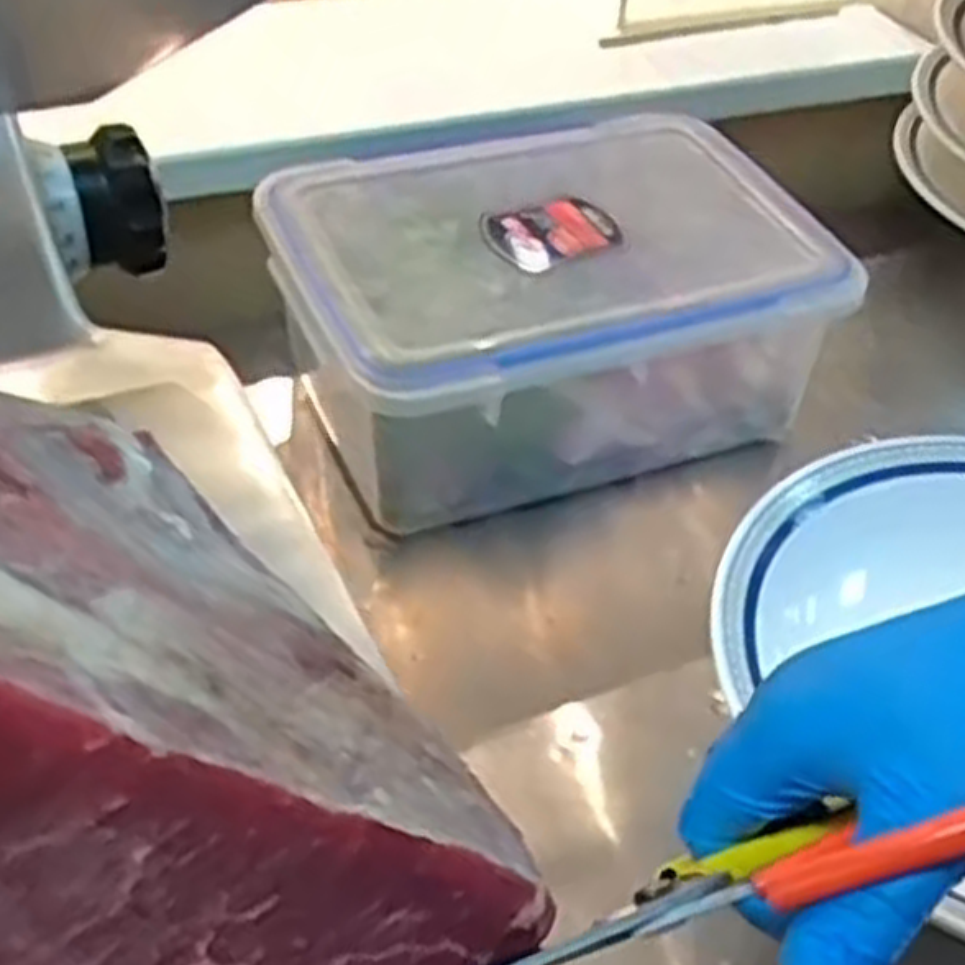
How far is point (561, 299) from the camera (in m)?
0.70
